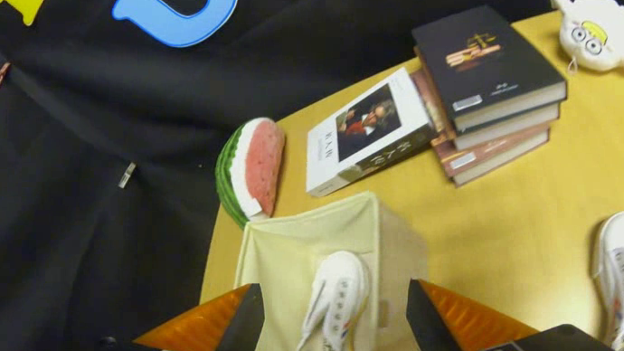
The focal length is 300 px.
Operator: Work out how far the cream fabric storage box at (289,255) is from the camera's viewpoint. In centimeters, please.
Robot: Around 39.7 cm.
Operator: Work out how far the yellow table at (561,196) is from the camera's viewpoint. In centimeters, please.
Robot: Around 30.6 cm.
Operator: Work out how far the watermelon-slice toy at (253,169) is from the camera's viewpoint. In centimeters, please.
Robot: Around 57.0 cm.
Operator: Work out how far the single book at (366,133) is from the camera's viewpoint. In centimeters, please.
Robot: Around 48.8 cm.
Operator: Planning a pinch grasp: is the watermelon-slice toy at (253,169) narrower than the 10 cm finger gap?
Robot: No.
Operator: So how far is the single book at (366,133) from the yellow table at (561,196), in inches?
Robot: I'd say 12.8 in.
